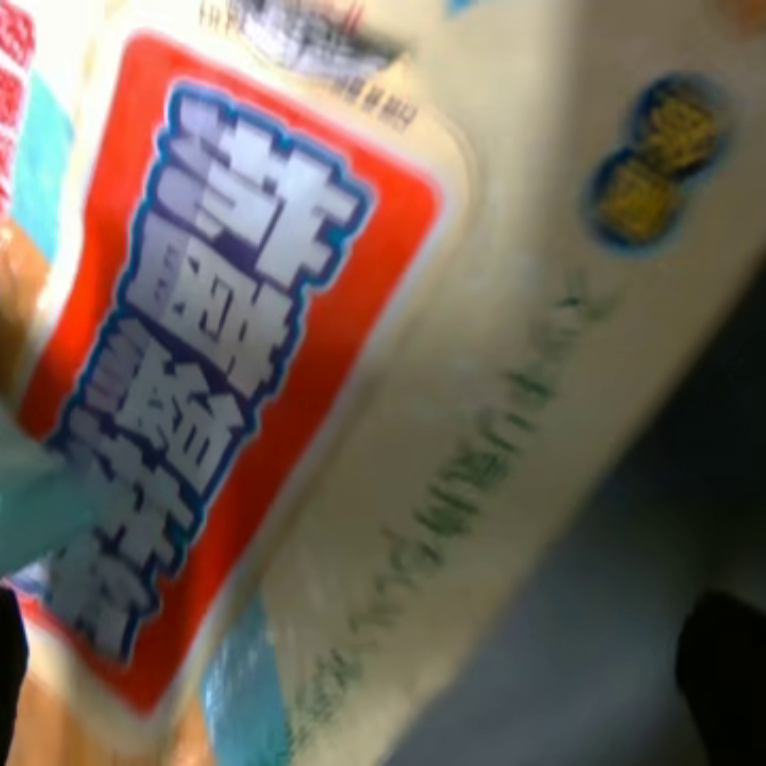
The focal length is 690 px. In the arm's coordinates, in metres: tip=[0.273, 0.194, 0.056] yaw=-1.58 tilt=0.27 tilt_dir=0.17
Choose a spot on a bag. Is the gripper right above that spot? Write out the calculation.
Bag: at (339, 243)
Where the gripper would land: (340, 628)
Error right in the picture ≈ 0.000 m
Error up in the picture ≈ 0.052 m
Picture right, in the arm's axes = (cos(yaw), sin(yaw)) = (cos(-1.58), sin(-1.58)) = (-0.009, -1.000)
Picture up, in the arm's axes = (-sin(yaw), cos(yaw)) = (1.000, -0.009)
Move = error right · picture right + error up · picture up = 0.000 · (-0.009, -1.000) + 0.052 · (1.000, -0.009) = (0.052, 0.000) m
New position = tip + move = (0.273, 0.194) + (0.052, 0.000) = (0.325, 0.194) m
Length of the move = √(0.052² + 0.000²) = 0.052 m
Lined up (within 0.02 m)? 0.052 ≥ 0.02, so no
